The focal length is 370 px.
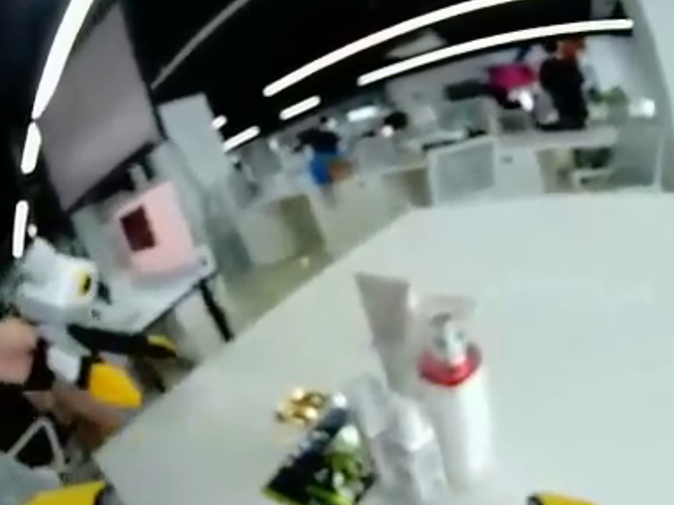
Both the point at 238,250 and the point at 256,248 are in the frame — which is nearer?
the point at 256,248

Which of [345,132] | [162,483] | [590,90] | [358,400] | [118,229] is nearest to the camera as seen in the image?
[358,400]

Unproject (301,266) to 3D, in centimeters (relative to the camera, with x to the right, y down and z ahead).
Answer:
(-34.1, 13.7, 364.0)

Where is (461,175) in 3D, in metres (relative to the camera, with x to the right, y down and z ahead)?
(0.648, -0.422, 1.858)

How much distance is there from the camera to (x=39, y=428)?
1.051m

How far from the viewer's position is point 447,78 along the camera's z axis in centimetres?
454.5

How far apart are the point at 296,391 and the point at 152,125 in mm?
530

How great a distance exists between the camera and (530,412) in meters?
0.313

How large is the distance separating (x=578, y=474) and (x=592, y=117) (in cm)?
434.3

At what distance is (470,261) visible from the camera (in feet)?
2.354

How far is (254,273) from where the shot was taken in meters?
4.026

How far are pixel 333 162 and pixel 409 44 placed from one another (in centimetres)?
274.2

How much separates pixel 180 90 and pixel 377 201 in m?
3.376

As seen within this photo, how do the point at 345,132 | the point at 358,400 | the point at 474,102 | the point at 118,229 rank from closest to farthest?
the point at 358,400 < the point at 118,229 < the point at 474,102 < the point at 345,132

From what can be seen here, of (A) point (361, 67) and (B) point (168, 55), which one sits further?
(A) point (361, 67)

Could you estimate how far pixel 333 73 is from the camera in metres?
4.959

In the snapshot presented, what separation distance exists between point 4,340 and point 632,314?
73.7cm

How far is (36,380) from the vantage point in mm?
282

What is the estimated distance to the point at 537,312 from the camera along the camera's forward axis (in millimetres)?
473

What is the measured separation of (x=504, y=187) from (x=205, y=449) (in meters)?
2.293

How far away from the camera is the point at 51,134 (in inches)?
32.89

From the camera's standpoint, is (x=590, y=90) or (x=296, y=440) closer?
(x=296, y=440)

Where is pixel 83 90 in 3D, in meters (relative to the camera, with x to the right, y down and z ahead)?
(-0.576, -0.422, 0.680)
